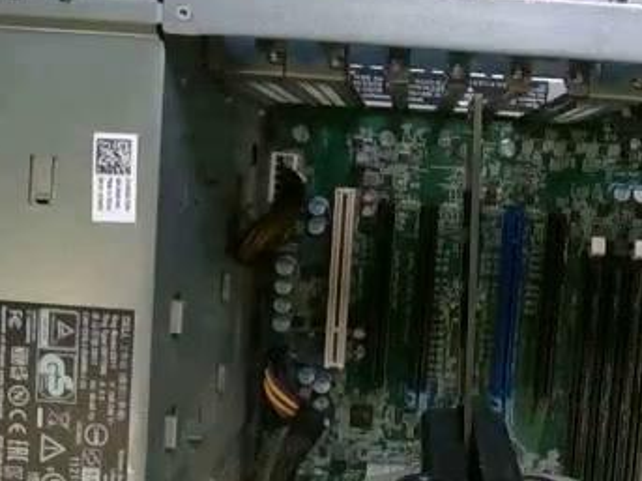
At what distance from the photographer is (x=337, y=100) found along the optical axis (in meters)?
0.32

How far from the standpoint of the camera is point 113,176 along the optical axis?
0.22 metres

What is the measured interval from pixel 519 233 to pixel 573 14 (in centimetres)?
16.0

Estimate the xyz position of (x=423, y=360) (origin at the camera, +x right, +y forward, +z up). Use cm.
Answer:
(5.0, 35.2, -5.7)

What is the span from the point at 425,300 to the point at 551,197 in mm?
79

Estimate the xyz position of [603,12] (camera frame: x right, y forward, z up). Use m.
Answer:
(0.078, 0.196, 0.064)

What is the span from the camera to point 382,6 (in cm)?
20.2

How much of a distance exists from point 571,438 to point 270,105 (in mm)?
221

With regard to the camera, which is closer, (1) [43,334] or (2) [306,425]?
(1) [43,334]

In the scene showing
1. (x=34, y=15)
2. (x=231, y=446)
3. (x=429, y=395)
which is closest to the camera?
(x=34, y=15)

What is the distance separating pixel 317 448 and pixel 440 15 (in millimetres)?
240

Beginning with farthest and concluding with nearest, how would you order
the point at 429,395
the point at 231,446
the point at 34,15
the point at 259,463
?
the point at 429,395, the point at 231,446, the point at 259,463, the point at 34,15

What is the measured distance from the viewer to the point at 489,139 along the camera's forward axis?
1.149 feet

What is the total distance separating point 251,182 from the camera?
0.35m

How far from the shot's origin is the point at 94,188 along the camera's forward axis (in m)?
0.22

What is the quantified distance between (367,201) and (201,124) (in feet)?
0.38

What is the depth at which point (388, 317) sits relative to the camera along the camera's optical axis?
1.172 ft

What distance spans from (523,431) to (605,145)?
0.480 ft

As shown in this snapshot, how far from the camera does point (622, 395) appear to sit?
1.151 ft

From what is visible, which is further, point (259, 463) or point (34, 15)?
point (259, 463)

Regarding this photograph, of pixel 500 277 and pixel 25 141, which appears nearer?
pixel 25 141

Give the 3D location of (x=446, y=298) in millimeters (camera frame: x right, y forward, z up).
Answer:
(62, 358, -28)

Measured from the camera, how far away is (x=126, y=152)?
0.22 meters
